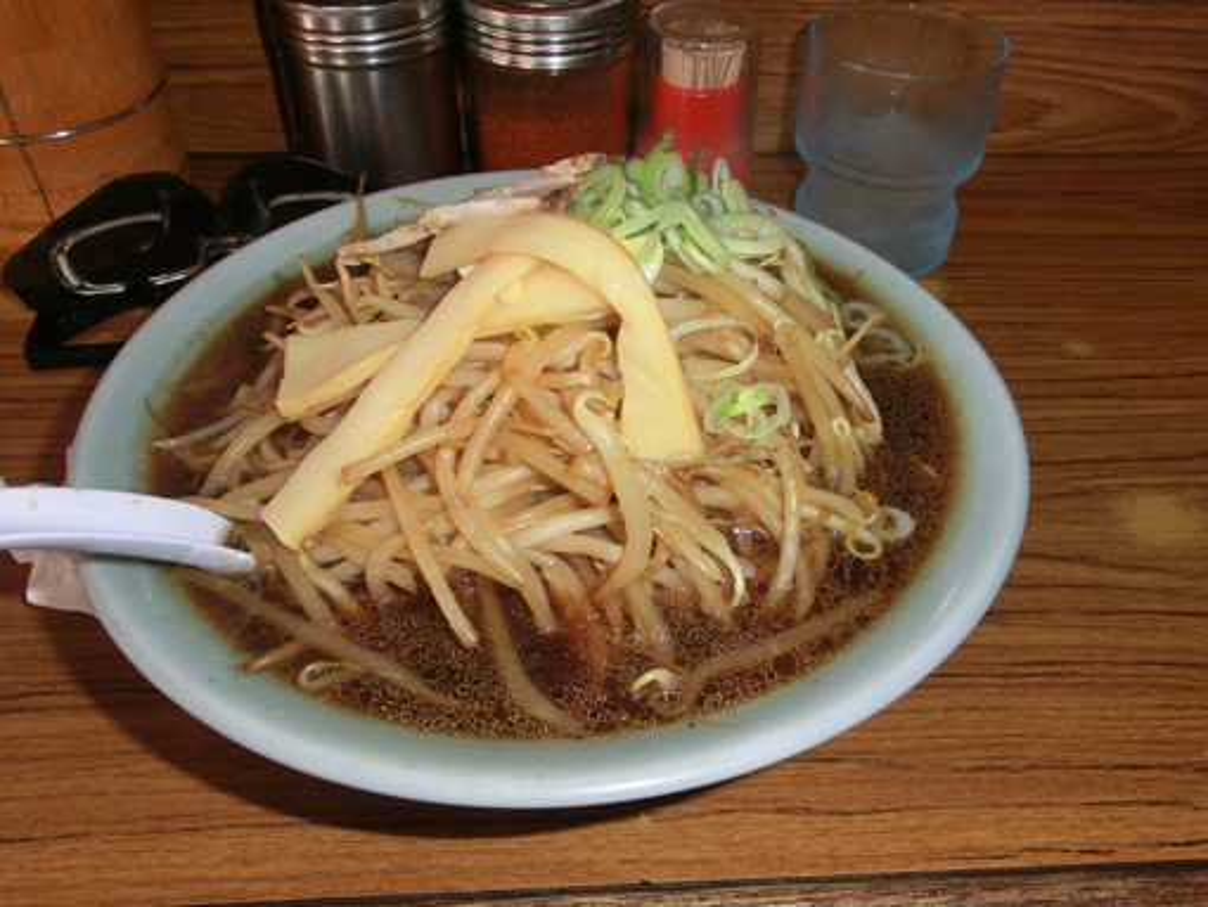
> Estimate the physical length of the white ceramic bowl @ (595, 758) from the picture. Tell me briefly.
The overall length of the white ceramic bowl @ (595, 758) works out to 20.4cm.
> From the camera, how far is the white ceramic bowl @ (595, 758)? Tell me briefly.
Relative to the camera, the white ceramic bowl @ (595, 758) sits at a depth of 29.8cm.
> What's the distance to the sunglasses lens @ (121, 254) from the camera position? Tell me briefly.
From the lens, the sunglasses lens @ (121, 254) is about 50.5cm away.
